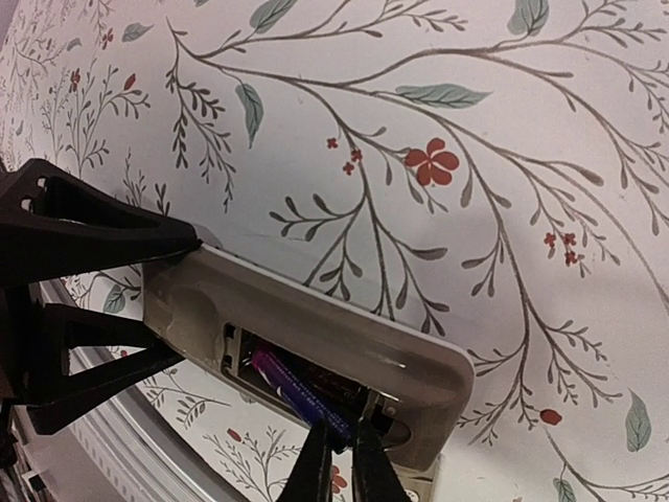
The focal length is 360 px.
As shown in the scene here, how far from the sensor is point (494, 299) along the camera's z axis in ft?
0.329

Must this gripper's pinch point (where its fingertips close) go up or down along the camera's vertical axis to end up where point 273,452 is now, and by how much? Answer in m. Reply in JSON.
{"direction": "down", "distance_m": 0.040}

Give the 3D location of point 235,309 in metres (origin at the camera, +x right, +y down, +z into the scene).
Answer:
(-0.032, 0.019, 0.111)

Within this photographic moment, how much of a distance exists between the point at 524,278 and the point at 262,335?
8.1 centimetres

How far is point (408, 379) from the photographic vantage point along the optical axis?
91mm

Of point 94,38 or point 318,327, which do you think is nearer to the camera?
point 318,327

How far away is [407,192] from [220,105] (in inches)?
3.33

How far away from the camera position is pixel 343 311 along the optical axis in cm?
10.4

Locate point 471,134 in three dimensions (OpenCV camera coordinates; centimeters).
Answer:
(4.1, -3.4, 9.8)

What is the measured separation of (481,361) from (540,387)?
0.023 metres

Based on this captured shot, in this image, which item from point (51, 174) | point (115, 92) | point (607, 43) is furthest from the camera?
point (115, 92)

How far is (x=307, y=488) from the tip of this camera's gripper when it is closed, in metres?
0.034

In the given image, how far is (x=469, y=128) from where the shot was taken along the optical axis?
0.098m

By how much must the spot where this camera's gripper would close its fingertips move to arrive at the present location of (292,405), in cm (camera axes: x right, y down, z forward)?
(-1.5, -0.4, 1.0)

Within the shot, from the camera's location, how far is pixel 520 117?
3.59 inches

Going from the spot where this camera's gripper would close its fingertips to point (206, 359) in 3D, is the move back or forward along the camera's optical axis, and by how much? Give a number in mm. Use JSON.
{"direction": "forward", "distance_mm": 26}

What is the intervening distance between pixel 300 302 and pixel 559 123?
95 millimetres

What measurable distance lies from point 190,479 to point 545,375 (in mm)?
200

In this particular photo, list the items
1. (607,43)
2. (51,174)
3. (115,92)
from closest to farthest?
1. (607,43)
2. (51,174)
3. (115,92)

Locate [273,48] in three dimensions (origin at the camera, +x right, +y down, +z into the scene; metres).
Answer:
(-0.024, -0.076, 0.121)

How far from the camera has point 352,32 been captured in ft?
0.355

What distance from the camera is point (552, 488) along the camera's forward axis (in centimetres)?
9.5

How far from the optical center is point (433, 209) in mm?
105

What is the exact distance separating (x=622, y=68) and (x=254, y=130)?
130mm

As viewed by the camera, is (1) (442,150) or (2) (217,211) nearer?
(1) (442,150)

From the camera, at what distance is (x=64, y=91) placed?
0.631ft

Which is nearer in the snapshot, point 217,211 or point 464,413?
point 464,413
